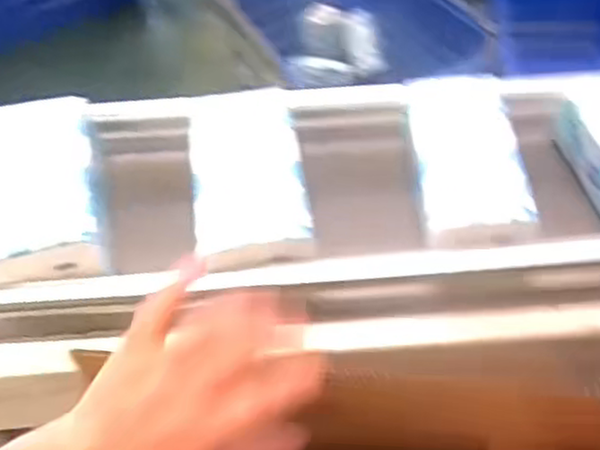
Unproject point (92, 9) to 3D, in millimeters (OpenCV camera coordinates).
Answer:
(-595, -633, 2227)

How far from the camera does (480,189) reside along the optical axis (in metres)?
0.557

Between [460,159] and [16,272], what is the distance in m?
0.367

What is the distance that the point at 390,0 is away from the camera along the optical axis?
1812 millimetres

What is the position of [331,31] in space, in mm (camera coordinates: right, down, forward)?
(97, -512, 1903)

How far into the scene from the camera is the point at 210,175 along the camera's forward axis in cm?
58.9

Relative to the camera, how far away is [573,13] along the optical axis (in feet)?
5.764

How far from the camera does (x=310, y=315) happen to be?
21.91 inches

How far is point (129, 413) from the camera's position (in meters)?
0.349

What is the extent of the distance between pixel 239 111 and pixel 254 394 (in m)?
0.340

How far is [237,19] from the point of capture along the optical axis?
1.724m

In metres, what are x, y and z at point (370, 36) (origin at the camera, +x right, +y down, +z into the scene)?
(0.203, -0.504, 1.900)

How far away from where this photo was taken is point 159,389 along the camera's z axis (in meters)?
0.349

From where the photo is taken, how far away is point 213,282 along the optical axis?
0.532 meters
